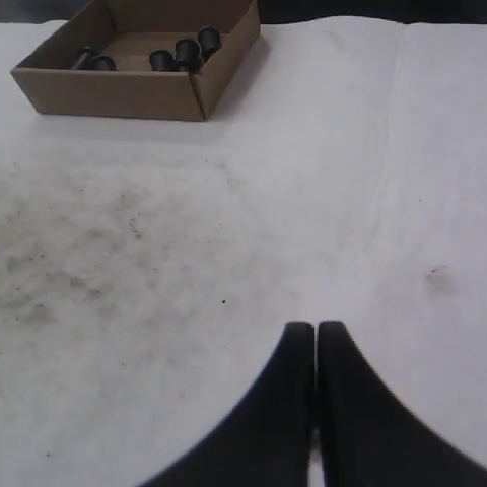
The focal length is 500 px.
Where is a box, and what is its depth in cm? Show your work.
Pixel: (120, 90)
Opposite edges: (21, 60), (241, 60)
Span in the image = 241 - 21 = 220 px
True span ≈ 17.2 cm
Distance from the camera = focal length × true span / span in the image = 500 × 17.2 / 220 = 39.1 cm
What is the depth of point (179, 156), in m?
0.34
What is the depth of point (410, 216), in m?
0.29
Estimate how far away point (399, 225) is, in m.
0.28
